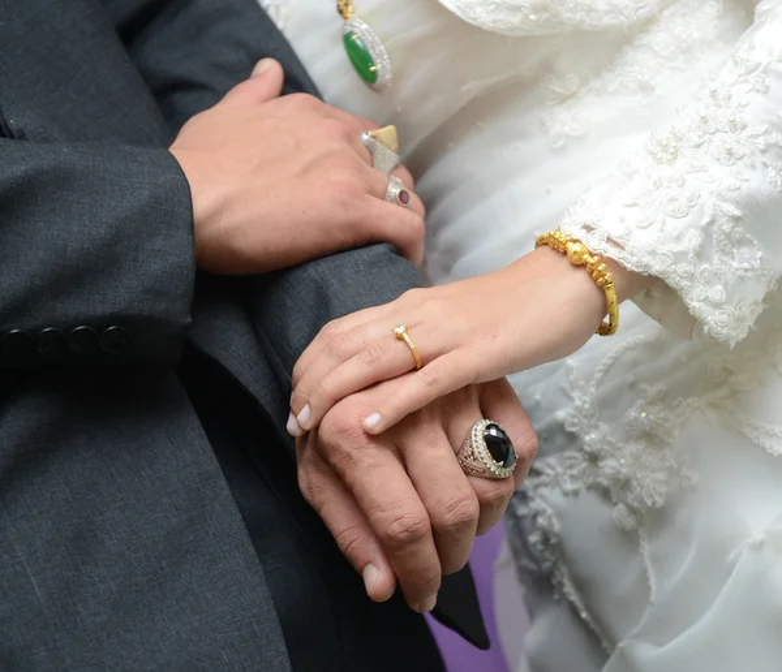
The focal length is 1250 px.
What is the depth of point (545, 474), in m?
0.753
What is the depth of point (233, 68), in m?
0.770
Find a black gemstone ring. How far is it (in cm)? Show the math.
Pixel: (488, 452)
Endpoints: (473, 425), (503, 477)
Apparent size = √((503 - 473)² + (477 - 425)²) = 60 px
True size ≈ 3.0 cm
Distance = focal length × true size / apparent size = 1250 × 3.0 / 60 = 62.5 cm
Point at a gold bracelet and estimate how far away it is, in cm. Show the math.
Pixel: (593, 270)
Endpoints: (557, 229), (618, 327)
Apparent size = √((618 - 557)² + (327 - 229)²) = 115 px
True size ≈ 6.0 cm
Distance = focal length × true size / apparent size = 1250 × 6.0 / 115 = 65.2 cm
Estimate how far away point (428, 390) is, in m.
0.606
